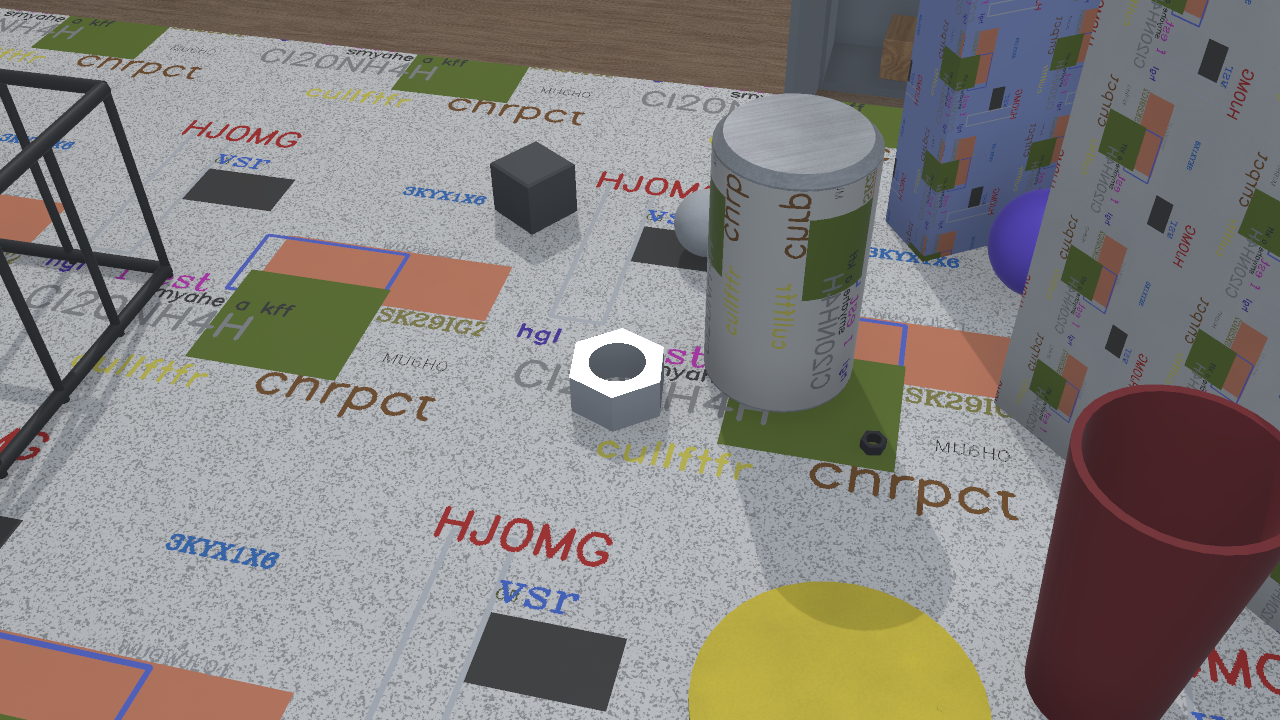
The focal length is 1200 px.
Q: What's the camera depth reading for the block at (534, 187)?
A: 0.597 m
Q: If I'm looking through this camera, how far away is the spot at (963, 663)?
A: 0.419 m
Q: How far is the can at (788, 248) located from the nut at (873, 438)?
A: 0.099 m
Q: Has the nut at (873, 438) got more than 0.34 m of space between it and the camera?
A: Yes
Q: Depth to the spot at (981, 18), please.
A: 0.509 m
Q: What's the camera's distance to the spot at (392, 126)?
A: 0.694 m
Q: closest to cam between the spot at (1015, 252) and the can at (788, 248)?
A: The can at (788, 248)
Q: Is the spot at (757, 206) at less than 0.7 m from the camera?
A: Yes
